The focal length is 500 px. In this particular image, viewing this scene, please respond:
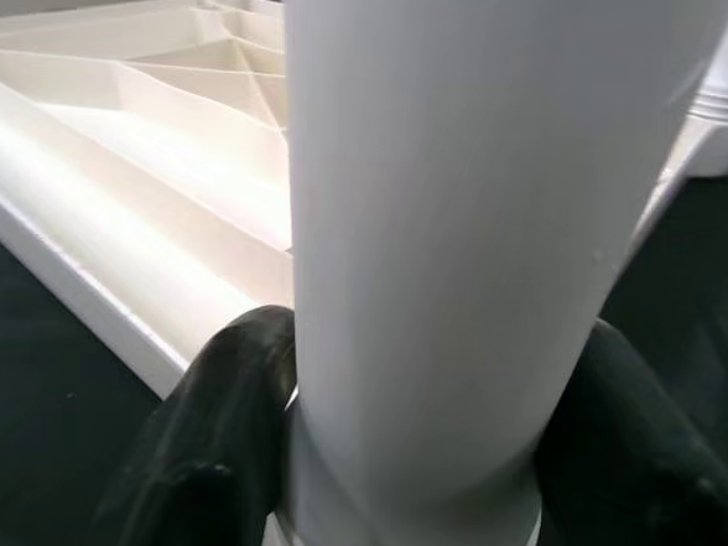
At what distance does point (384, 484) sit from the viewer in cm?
6.2

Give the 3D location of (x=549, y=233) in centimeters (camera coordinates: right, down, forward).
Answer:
(1.8, -0.4, 5.0)

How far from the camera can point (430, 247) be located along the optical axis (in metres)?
0.050

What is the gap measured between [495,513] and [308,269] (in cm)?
4.1

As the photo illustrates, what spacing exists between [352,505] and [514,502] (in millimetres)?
22

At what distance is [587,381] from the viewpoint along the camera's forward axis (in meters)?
0.062

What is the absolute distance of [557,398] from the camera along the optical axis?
0.204ft

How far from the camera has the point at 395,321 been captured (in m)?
0.052

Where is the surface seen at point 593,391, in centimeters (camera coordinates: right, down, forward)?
(2.8, 1.5, 6.2)

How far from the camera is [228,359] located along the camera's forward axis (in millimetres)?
66

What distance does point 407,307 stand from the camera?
0.169ft

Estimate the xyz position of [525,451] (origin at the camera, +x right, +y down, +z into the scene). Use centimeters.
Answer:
(2.0, 2.2, 6.3)

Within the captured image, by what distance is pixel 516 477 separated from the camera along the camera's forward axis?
2.58 inches

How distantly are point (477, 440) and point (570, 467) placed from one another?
0.014 m

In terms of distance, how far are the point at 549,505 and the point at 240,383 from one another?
1.70 inches

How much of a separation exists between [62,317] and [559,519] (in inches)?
6.17

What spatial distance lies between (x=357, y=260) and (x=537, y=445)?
36 millimetres

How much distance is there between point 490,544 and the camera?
6.9 centimetres
